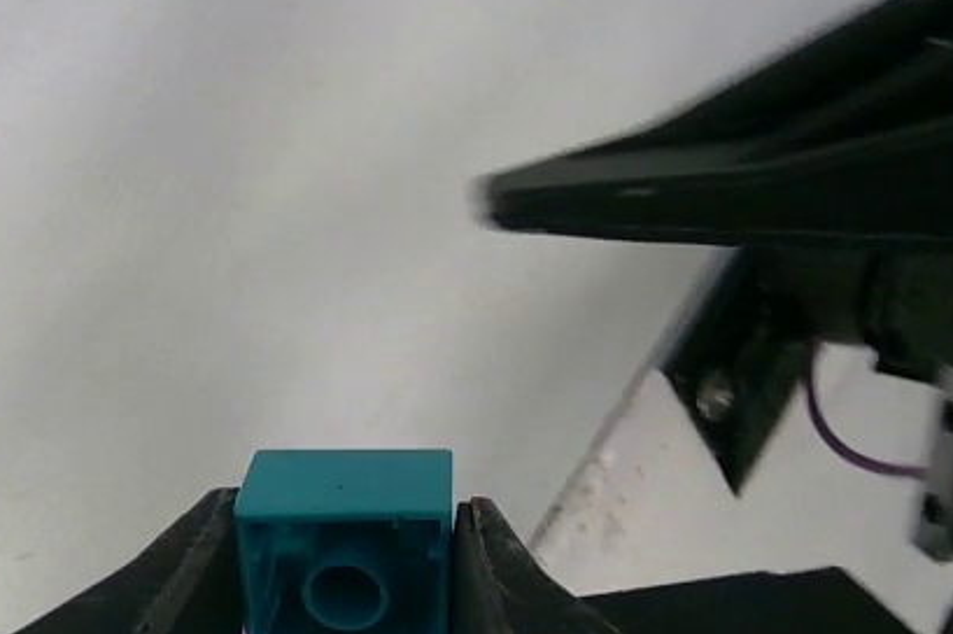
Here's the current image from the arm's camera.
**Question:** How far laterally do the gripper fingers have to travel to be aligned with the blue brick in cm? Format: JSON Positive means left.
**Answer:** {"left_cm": -0.2}

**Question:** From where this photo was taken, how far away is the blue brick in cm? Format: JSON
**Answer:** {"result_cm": 13.3}

